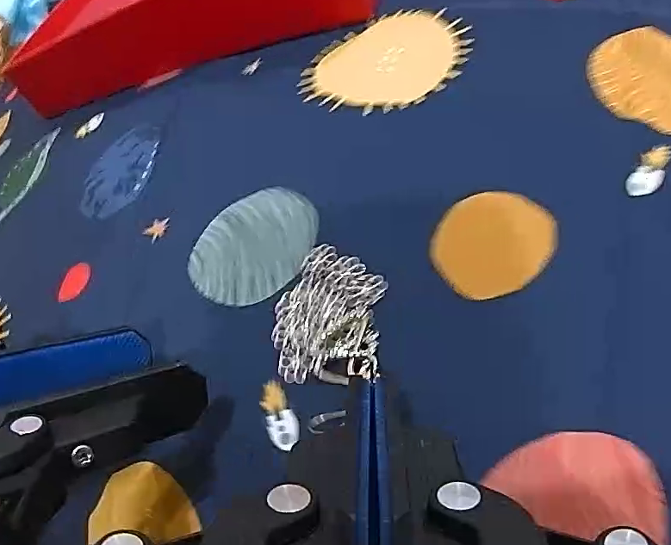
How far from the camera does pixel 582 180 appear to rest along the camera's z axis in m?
0.145

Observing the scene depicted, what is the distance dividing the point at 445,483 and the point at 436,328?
58mm

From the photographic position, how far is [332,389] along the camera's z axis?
0.140 m

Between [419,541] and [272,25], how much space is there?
0.234 metres

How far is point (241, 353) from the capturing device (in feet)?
0.516

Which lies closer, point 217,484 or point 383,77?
point 217,484

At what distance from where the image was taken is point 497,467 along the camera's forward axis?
0.372ft

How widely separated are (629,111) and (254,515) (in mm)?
161

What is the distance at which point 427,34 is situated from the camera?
20.9cm

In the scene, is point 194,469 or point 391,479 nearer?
point 391,479

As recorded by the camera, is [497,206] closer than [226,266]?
Yes

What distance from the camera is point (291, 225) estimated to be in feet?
0.581

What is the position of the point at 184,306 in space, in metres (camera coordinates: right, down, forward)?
(-0.051, 0.011, 0.176)

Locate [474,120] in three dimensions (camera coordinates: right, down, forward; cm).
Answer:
(4.7, -5.2, 17.3)

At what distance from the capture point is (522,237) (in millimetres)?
143

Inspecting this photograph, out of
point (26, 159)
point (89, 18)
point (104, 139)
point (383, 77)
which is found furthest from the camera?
point (89, 18)

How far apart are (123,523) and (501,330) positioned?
124 mm

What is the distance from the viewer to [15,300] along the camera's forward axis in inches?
8.69

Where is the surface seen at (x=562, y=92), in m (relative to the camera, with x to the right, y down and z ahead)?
(0.078, -0.063, 0.166)

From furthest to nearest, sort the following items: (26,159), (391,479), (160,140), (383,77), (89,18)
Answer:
1. (89,18)
2. (26,159)
3. (160,140)
4. (383,77)
5. (391,479)

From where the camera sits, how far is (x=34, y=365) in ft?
0.426

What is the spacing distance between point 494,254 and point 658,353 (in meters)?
0.053

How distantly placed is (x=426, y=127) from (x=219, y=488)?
134mm
